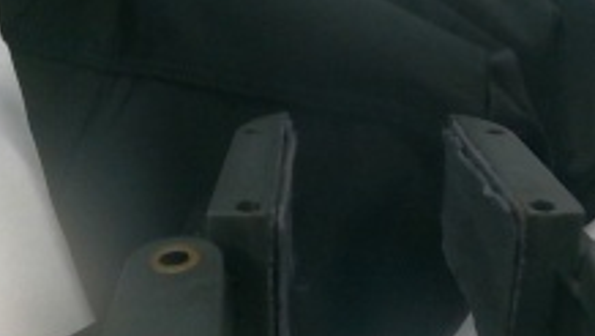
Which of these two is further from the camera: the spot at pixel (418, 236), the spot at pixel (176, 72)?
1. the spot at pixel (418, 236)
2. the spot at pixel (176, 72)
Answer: 2. the spot at pixel (176, 72)
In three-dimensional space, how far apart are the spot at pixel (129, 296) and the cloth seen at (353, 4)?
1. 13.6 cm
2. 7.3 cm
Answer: 1. 13.6 cm
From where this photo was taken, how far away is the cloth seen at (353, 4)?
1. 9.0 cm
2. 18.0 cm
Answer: 2. 18.0 cm
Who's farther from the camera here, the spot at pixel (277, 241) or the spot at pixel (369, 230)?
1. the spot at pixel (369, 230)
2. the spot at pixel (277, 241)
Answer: 1. the spot at pixel (369, 230)
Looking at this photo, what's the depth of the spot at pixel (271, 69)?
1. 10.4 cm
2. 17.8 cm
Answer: 2. 17.8 cm
